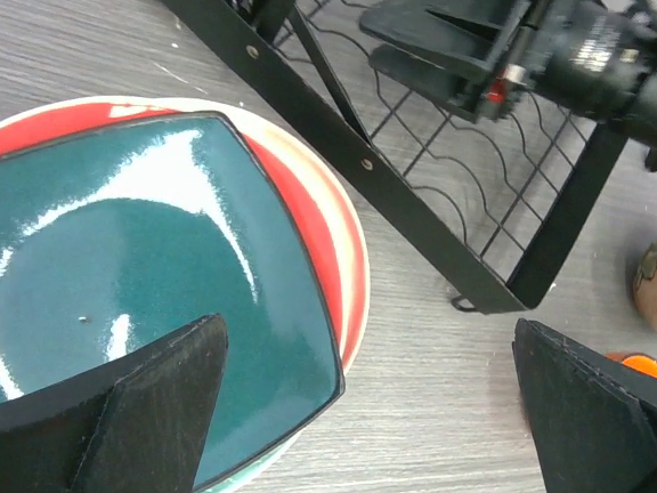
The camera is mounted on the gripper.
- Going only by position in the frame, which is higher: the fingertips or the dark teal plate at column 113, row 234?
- In the frame, the dark teal plate at column 113, row 234 appears higher than the fingertips.
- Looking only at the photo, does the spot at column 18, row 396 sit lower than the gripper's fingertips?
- Yes.
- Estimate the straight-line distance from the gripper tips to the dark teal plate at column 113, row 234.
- About 16.2 cm from the dark teal plate at column 113, row 234.
